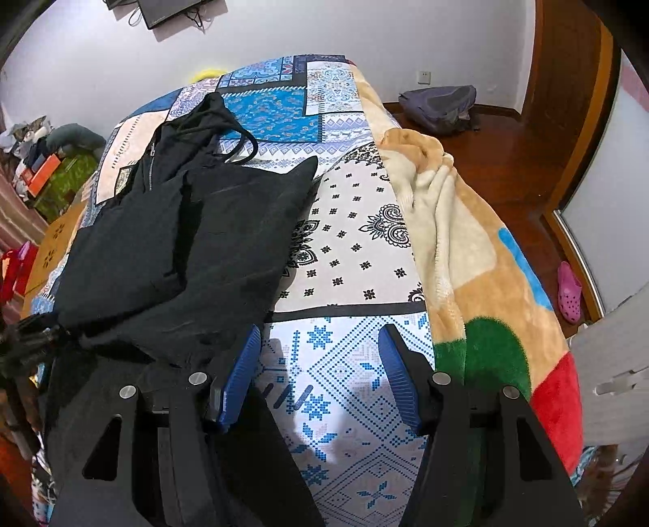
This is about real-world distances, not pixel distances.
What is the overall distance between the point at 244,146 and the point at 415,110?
1.108 m

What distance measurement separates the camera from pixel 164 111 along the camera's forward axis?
499 mm

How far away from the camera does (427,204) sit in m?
0.203

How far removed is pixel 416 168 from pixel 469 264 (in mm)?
123

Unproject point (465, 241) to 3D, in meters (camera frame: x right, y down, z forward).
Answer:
(0.125, -0.024, 0.186)

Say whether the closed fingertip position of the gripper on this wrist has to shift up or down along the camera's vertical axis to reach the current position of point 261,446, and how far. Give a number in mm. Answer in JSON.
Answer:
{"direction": "down", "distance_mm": 45}

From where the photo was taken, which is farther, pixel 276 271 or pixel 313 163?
pixel 313 163

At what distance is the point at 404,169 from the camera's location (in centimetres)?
21.9

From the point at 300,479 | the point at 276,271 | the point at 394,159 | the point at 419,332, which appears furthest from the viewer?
the point at 394,159

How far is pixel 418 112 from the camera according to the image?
3.324ft

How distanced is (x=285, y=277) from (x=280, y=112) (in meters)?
0.428

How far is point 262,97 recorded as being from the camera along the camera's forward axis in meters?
0.463

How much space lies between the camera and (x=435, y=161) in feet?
0.827

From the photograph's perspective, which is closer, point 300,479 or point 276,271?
point 300,479

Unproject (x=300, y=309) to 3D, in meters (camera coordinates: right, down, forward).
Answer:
(-0.010, 0.023, 0.142)

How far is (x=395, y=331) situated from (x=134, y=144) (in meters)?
0.707

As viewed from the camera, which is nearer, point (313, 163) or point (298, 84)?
point (313, 163)

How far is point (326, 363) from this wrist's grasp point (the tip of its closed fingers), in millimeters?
15

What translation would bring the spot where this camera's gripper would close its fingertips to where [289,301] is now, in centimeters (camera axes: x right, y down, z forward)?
(-1.8, -1.7, 2.1)

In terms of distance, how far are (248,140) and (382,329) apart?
361 millimetres

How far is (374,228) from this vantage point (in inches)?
6.82

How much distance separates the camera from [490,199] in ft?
2.764

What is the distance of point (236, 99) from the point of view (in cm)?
46.6

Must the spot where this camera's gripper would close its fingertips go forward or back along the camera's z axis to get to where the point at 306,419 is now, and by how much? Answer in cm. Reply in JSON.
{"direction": "back", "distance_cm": 2.8}

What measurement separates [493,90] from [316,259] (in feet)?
6.233

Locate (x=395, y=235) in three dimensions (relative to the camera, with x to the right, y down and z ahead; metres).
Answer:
(0.052, -0.023, 0.163)

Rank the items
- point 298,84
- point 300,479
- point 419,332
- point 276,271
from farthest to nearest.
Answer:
point 298,84 > point 276,271 > point 419,332 > point 300,479
